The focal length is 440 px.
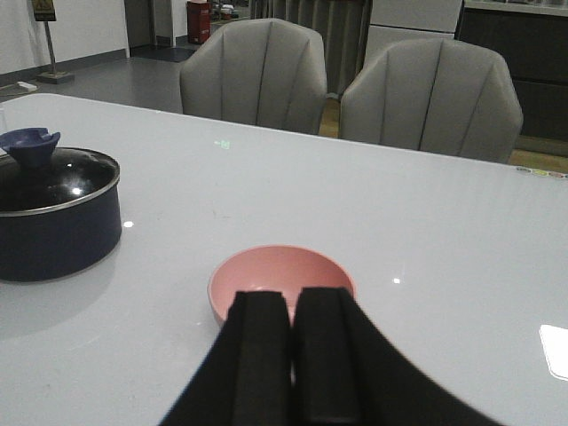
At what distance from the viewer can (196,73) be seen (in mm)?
1374

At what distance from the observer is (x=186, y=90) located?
4.543ft

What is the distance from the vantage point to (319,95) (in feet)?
4.190

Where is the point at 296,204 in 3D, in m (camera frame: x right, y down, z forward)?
(0.024, 0.003, 0.670)

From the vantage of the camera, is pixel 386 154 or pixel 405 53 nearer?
pixel 386 154

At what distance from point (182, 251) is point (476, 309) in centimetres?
34.4

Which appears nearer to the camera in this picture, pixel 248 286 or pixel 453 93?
pixel 248 286

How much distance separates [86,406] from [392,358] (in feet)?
1.139

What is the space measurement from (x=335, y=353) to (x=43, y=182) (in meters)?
0.474

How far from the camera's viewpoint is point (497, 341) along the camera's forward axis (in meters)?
0.439

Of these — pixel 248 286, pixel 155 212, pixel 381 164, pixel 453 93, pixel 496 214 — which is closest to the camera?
pixel 248 286

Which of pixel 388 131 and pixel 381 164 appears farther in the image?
pixel 388 131

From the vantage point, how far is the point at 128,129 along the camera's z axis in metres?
0.920

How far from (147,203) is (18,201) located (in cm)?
20.9

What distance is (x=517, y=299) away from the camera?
499 mm

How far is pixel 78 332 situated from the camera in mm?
417

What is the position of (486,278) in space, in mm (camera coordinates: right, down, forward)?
(248, 91, 532)

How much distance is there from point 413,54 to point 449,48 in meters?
0.101

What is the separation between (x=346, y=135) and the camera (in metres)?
1.268

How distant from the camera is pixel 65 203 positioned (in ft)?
1.474

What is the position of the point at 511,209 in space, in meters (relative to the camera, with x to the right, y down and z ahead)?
(0.362, 0.011, 0.694)

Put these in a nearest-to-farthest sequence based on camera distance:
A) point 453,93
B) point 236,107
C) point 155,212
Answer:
point 155,212, point 453,93, point 236,107

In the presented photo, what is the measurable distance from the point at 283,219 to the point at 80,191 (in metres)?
0.270
